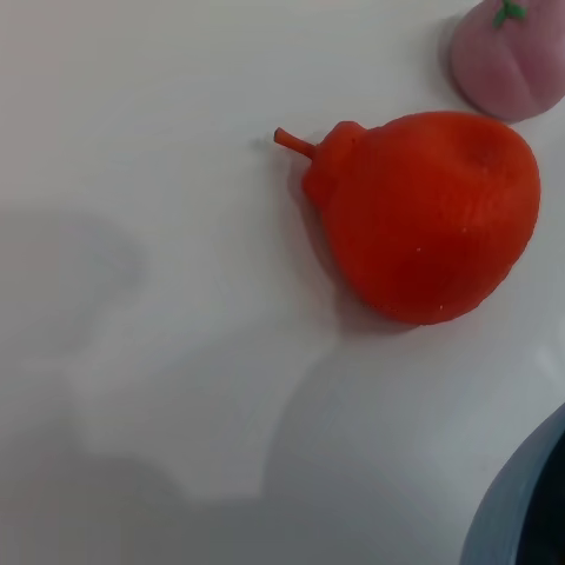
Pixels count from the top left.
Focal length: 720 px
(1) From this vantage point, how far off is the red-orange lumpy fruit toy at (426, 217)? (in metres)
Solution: Roughly 0.25 m from the viewpoint.
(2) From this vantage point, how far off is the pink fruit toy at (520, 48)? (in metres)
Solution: Roughly 0.33 m from the viewpoint.
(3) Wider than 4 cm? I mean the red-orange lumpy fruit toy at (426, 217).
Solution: yes
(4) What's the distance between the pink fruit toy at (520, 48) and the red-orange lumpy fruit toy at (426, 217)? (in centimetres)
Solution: Straight line: 13 cm.
